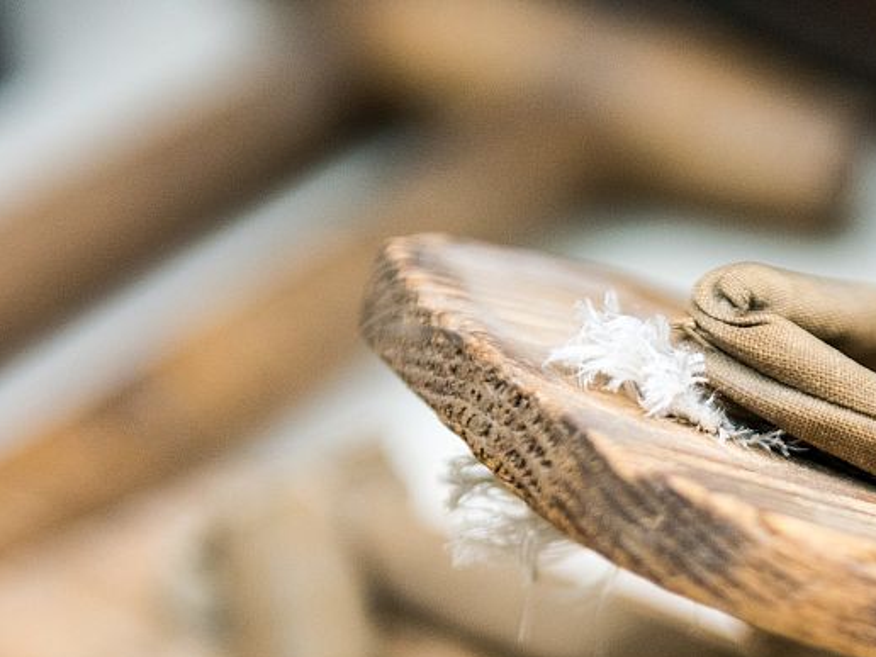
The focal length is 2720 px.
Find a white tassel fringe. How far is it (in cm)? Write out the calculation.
Position in the image: (652, 372)
Opposite edges: (578, 325), (786, 454)
Size in the image = √((786 − 578)² + (454 − 325)²) = 245 px
Real size ≈ 3.0 cm
Depth = focal length × real size ÷ size in the image = 2720 × 3.0 ÷ 245 = 33.3 cm
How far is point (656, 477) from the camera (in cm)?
30.5
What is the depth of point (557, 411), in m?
0.31
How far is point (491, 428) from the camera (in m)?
0.32
